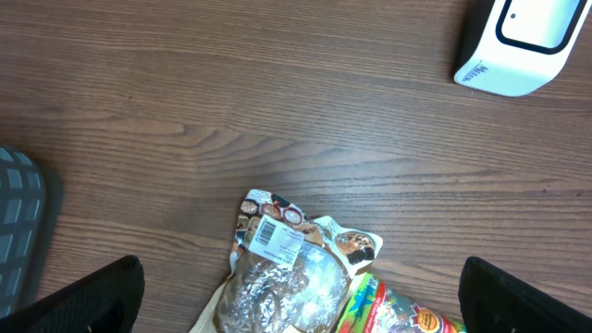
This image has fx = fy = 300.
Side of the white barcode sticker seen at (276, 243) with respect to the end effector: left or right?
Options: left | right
left

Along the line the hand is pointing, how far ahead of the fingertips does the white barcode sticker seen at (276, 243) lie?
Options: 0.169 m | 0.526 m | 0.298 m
0.169 m

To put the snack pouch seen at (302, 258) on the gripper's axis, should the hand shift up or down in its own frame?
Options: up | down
down

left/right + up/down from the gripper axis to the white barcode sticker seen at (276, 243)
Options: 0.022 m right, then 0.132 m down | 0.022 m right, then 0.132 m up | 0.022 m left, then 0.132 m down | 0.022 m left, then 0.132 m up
0.022 m left, then 0.132 m down

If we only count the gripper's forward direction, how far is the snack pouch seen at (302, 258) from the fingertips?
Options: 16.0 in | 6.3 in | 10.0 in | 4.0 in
6.3 in

